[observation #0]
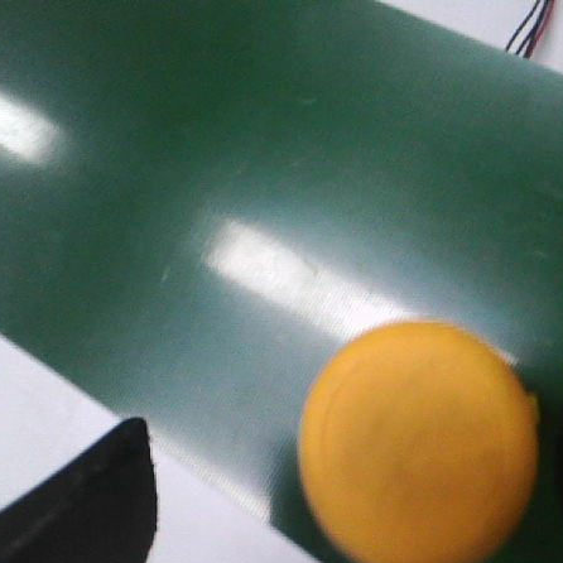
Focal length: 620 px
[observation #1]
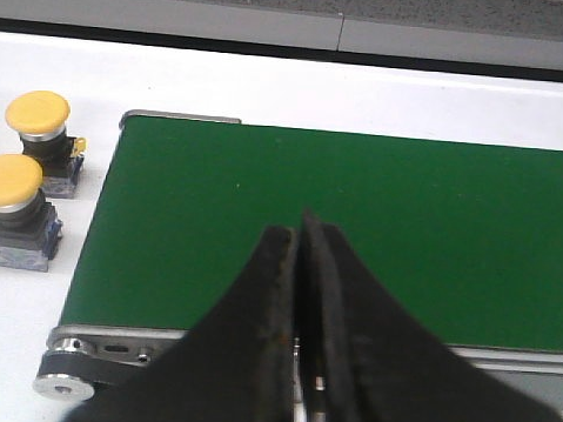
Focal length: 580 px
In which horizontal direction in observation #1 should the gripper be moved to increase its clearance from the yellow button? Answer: right
